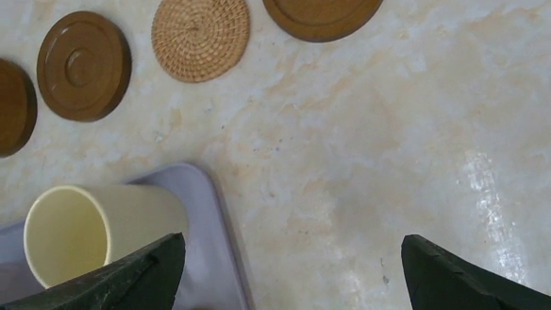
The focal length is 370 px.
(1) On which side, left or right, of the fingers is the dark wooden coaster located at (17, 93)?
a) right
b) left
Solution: b) left
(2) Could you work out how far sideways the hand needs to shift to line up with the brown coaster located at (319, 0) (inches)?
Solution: 0.7 in to the right
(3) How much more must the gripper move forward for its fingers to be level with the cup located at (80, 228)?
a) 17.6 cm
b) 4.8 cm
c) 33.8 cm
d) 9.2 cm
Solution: d) 9.2 cm
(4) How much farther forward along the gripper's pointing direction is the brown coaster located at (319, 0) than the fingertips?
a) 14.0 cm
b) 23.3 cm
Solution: b) 23.3 cm
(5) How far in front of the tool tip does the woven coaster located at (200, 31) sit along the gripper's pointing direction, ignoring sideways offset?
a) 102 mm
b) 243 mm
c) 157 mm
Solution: b) 243 mm
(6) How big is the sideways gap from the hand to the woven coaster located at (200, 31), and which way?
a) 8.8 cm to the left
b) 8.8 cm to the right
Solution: a) 8.8 cm to the left
